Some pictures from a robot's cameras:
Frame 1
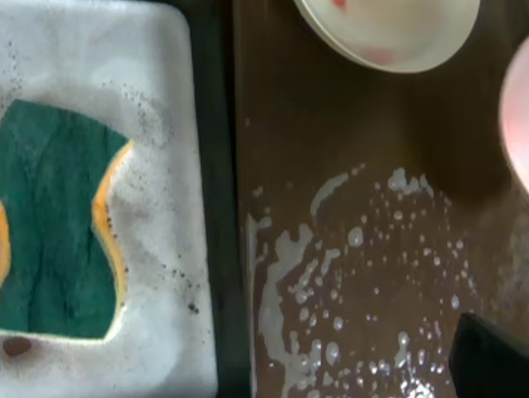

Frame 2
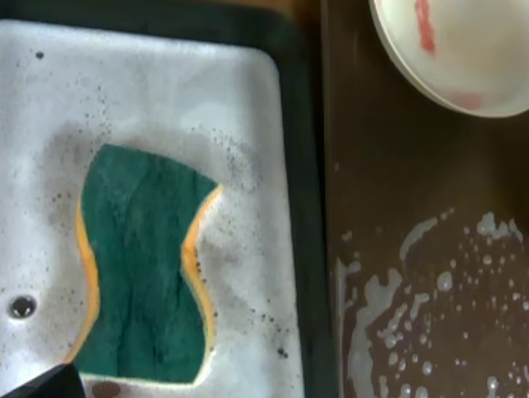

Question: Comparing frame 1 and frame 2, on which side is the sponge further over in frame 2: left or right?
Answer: right

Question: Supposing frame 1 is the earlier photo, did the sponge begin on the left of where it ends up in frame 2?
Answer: yes

